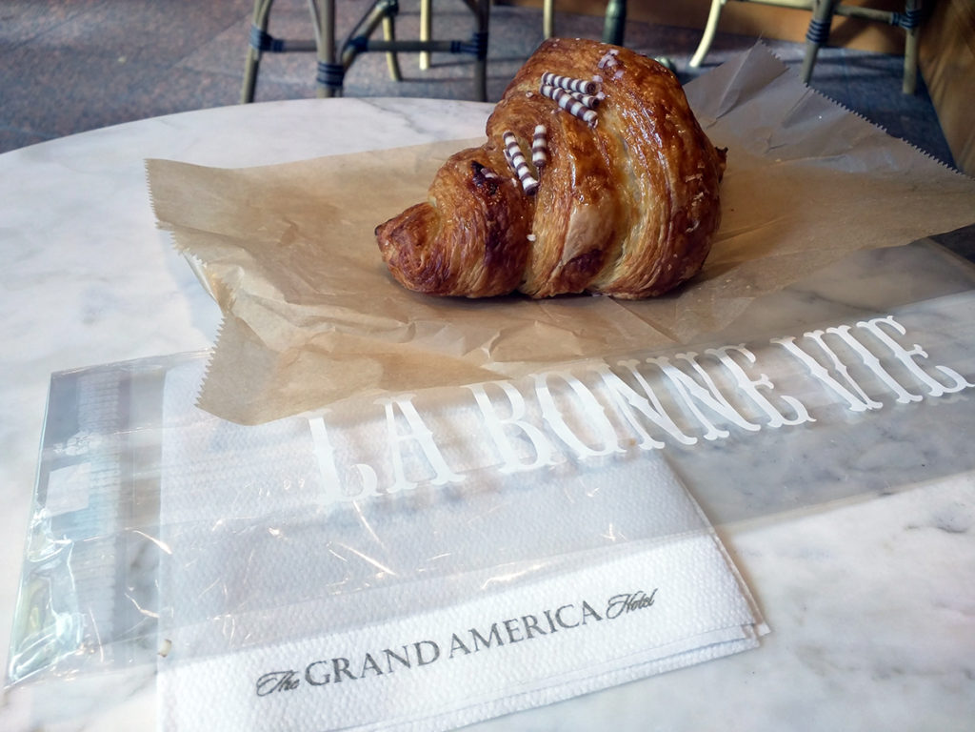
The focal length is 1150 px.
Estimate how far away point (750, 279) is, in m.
0.436
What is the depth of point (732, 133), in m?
0.517
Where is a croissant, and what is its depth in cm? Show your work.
Pixel: (568, 188)
Endpoints: (390, 267), (700, 129)
Apparent span = sqrt((700 - 390)^2 + (267 - 129)^2) = 339 px
True span: about 12.4 cm
Depth = focal length * true span / apparent span = 1150 * 12.4 / 339 = 42.1 cm
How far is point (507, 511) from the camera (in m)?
0.349
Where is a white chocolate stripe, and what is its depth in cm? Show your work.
Pixel: (519, 163)
Endpoints: (504, 132), (532, 193)
Apparent span = sqrt((532 - 504)^2 + (193 - 132)^2) = 67 px
True span: about 2.4 cm
Depth = focal length * true span / apparent span = 1150 * 2.4 / 67 = 41.2 cm
